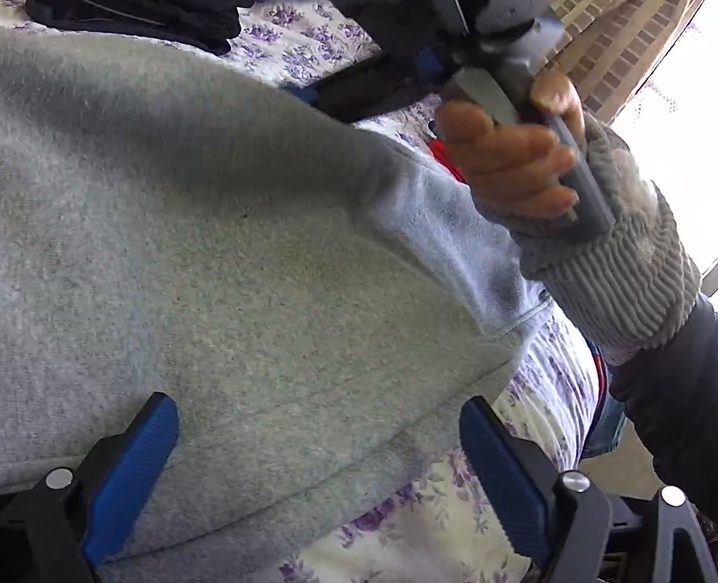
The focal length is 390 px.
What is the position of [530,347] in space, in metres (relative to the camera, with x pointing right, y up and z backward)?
(0.157, -0.050, -0.326)

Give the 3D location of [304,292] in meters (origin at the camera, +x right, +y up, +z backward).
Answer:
(-0.023, -0.001, -0.165)

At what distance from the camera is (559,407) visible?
291 millimetres

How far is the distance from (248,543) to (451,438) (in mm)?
108

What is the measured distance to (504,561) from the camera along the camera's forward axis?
140mm

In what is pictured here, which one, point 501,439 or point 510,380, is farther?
point 510,380

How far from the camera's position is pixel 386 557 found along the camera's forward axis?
111mm

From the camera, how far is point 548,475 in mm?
73

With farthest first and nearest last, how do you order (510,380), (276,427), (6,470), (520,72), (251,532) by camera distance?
1. (510,380)
2. (520,72)
3. (276,427)
4. (251,532)
5. (6,470)

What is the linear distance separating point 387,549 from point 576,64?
1.06 m

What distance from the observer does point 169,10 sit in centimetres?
28.6

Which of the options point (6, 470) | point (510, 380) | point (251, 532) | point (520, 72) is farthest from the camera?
point (510, 380)

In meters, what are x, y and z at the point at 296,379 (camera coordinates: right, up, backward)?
(-0.022, -0.032, -0.137)

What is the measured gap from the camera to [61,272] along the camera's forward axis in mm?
95

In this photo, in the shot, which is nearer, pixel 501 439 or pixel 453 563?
pixel 501 439

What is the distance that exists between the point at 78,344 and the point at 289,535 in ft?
0.28

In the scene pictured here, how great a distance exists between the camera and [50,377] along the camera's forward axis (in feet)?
0.26

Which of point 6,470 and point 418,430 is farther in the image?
point 418,430

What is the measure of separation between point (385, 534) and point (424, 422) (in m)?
0.06

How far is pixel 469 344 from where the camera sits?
0.23m

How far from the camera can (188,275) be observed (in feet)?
0.43

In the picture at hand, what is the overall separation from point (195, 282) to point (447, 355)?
0.447 feet

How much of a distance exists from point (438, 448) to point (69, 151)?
0.19 metres
